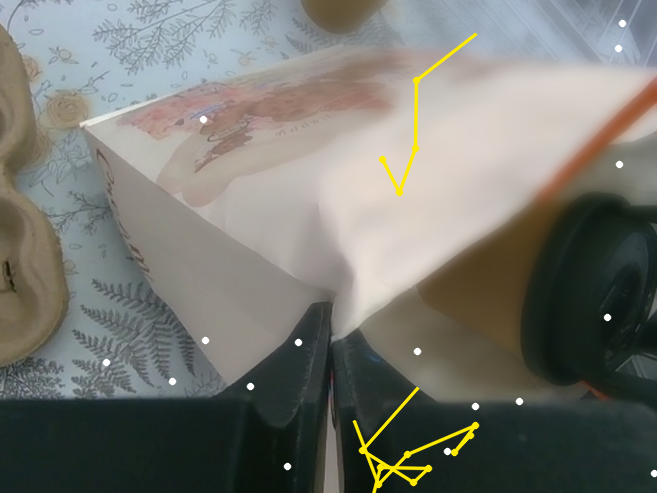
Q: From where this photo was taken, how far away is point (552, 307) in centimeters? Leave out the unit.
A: 18.8
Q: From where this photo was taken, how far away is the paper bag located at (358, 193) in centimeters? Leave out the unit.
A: 13.7
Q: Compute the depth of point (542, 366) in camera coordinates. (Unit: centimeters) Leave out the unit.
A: 19.7
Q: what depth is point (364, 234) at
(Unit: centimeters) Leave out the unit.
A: 12.7
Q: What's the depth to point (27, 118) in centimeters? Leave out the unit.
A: 28.7
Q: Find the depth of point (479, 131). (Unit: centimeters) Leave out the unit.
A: 16.0
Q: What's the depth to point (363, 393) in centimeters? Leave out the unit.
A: 7.9
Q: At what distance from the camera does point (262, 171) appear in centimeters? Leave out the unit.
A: 16.4
